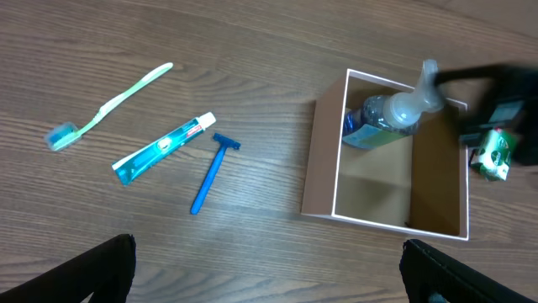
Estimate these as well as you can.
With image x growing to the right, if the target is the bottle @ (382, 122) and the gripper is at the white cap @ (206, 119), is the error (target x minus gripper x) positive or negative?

positive

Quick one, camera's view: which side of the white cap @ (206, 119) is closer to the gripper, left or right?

right

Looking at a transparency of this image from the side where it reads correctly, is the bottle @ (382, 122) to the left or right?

right

